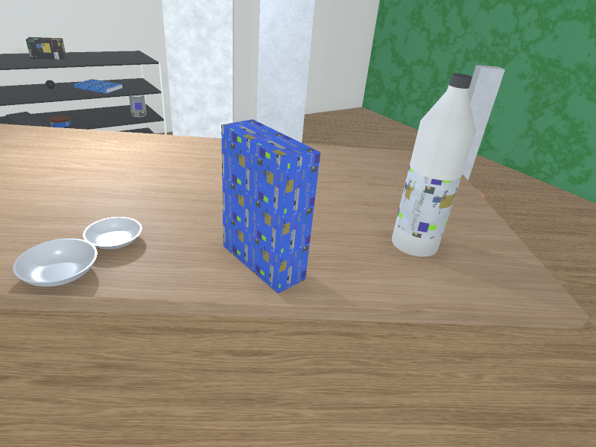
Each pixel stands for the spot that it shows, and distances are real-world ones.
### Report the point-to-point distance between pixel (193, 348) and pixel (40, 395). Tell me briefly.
The distance is about 18 in.

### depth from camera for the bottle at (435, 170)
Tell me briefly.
Looks like 26 in.

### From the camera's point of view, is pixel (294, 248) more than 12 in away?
yes

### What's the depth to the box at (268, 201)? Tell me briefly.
About 23 in from the camera.

